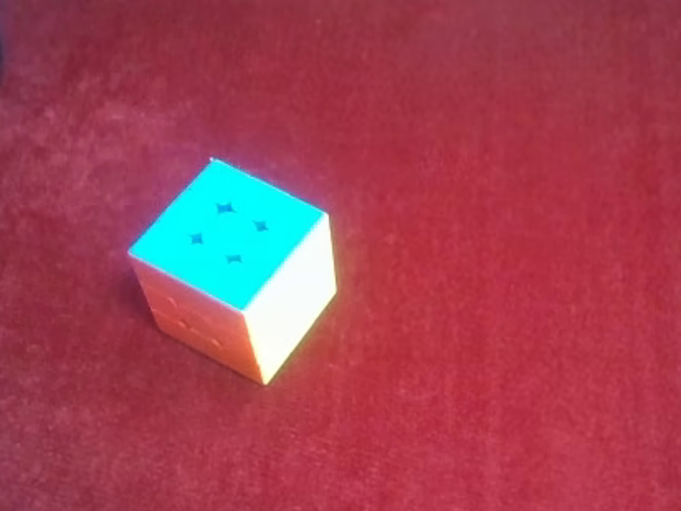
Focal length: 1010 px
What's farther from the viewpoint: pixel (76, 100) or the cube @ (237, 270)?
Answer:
pixel (76, 100)
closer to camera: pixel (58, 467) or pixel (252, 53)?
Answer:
pixel (58, 467)
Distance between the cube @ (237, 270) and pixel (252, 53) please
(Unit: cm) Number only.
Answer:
18.9
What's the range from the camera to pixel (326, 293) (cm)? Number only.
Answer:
43.3
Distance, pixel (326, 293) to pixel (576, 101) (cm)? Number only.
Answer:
16.9
